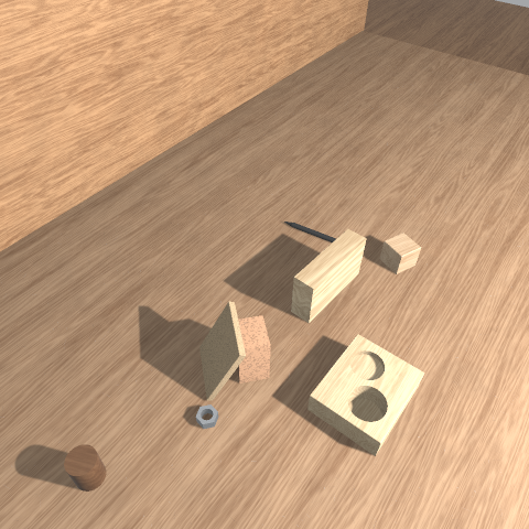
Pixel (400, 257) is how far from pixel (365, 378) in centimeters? 24.3 cm.
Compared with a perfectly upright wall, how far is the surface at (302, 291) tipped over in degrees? 0°.
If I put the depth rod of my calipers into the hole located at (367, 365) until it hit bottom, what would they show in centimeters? 0.9 cm.
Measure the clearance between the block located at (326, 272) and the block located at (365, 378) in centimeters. 8.1 cm.
